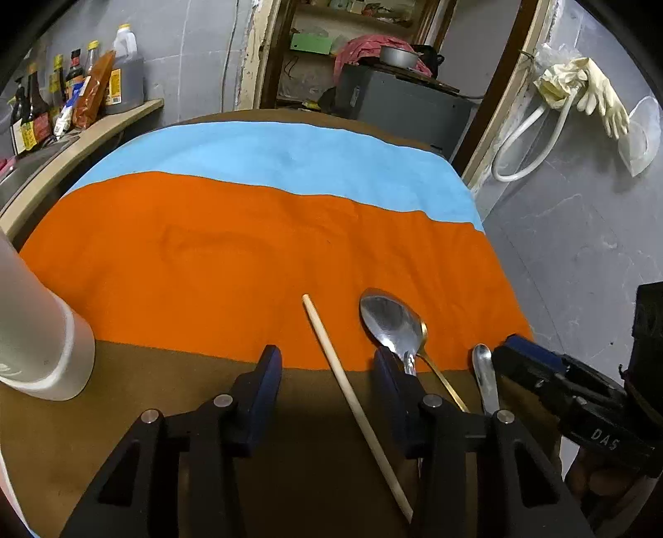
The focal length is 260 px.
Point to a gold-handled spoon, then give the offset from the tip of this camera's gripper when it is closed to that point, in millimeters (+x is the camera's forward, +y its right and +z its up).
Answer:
(442, 378), offset (7, 70, -20)

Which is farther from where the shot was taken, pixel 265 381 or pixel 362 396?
pixel 362 396

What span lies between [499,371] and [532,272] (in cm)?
65.9

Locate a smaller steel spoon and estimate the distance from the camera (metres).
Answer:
[482, 366], 0.142 metres

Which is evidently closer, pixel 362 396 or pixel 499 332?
pixel 362 396

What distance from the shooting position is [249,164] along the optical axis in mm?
218

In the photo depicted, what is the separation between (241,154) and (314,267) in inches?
6.13

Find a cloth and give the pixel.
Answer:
[248, 256]

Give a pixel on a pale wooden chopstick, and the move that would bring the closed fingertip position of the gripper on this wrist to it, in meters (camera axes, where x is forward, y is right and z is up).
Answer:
(352,397), offset (-0.012, 0.012, -0.020)

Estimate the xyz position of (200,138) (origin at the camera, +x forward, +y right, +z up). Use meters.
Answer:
(0.228, -0.145, 0.171)

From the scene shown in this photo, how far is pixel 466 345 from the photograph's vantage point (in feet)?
0.52

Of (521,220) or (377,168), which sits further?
(521,220)

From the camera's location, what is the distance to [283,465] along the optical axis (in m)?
0.09

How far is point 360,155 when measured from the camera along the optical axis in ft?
0.89

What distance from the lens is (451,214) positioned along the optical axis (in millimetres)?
257

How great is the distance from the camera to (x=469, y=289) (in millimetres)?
196

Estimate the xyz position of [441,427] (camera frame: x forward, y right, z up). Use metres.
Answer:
(0.063, 0.034, -0.042)

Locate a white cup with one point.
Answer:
(40, 331)

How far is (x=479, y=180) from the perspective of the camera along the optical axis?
26.33 inches

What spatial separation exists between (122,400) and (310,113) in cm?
39.8

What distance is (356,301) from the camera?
15.9cm

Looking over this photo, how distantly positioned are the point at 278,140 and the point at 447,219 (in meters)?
0.21

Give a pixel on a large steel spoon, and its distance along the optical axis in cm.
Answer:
(389,321), 14.9 cm
